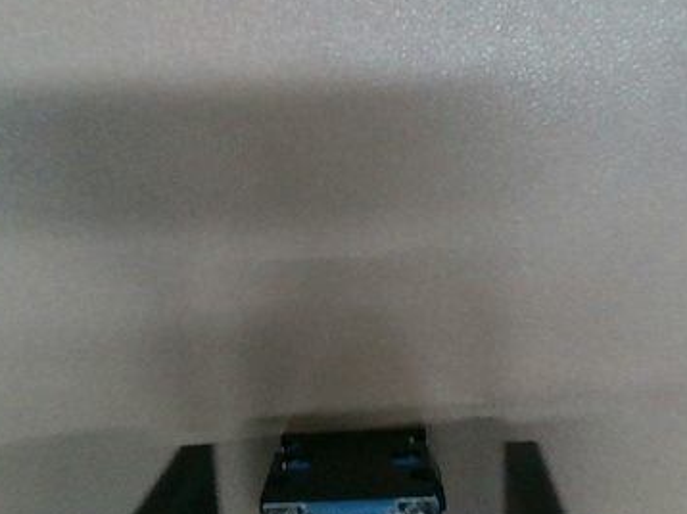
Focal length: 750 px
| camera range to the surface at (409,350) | 16.1cm |
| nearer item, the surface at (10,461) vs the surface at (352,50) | The surface at (352,50) |
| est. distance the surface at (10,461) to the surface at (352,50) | 11.5cm |
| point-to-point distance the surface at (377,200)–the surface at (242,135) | 3.0cm |
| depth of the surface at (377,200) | 15.4cm |
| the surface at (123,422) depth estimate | 16.7cm |
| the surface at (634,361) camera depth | 15.9cm |
